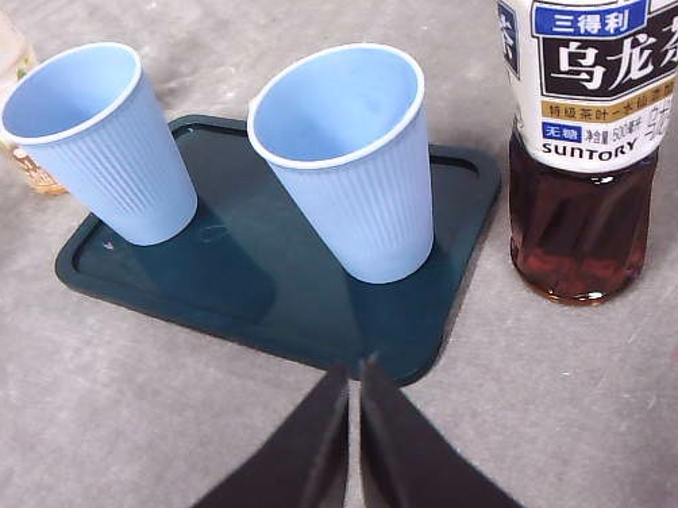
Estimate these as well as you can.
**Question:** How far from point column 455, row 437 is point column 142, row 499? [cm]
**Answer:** approx. 15.6 cm

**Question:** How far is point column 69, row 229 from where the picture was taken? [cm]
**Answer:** approx. 44.2 cm

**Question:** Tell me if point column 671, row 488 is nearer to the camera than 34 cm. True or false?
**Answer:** true

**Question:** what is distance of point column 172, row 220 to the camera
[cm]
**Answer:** approx. 39.4 cm

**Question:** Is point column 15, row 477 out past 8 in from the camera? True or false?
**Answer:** true

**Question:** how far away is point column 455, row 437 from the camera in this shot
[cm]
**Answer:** approx. 28.2 cm

